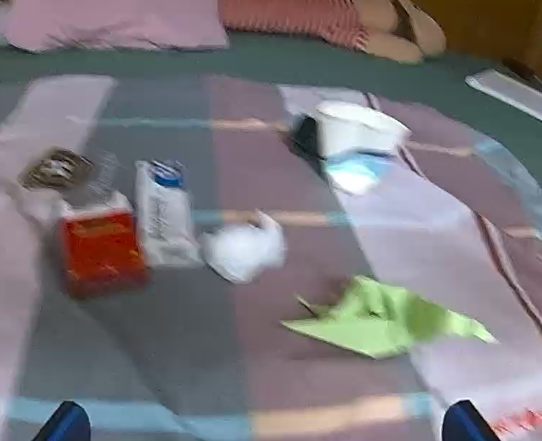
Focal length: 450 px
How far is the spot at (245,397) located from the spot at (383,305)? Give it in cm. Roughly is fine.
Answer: 11cm
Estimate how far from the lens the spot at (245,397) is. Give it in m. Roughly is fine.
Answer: 0.25m
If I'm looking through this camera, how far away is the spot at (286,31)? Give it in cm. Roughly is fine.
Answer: 112cm
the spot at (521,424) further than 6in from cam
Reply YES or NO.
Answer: YES
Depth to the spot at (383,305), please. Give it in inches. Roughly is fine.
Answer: 12in
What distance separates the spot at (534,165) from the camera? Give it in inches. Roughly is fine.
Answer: 27in
